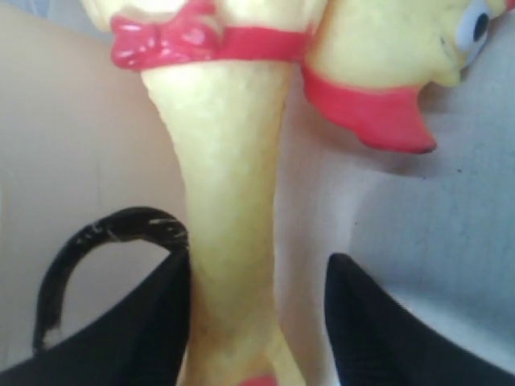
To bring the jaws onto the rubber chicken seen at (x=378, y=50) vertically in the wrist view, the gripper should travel 6.6 centimeters up.
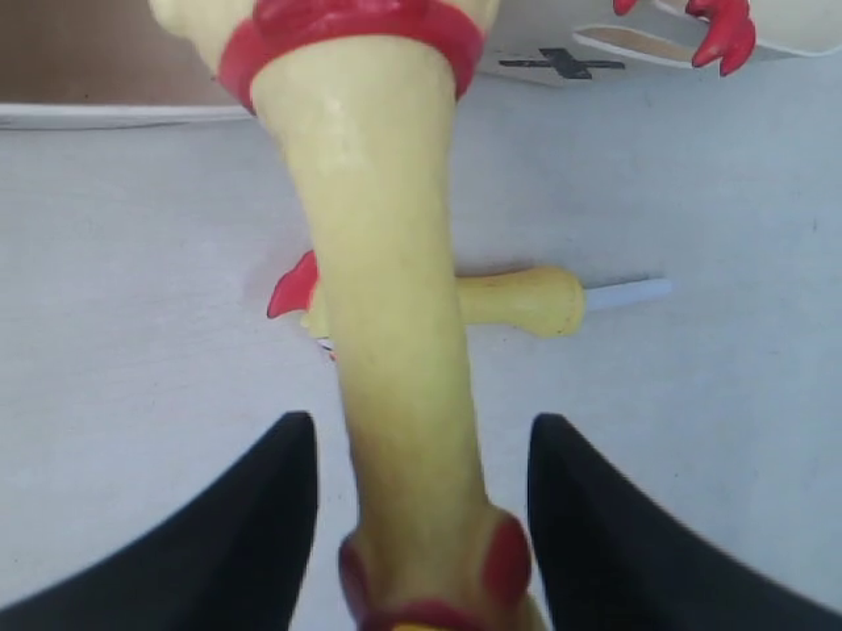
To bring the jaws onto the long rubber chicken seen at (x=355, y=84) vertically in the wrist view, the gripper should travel 6.7 centimeters up.
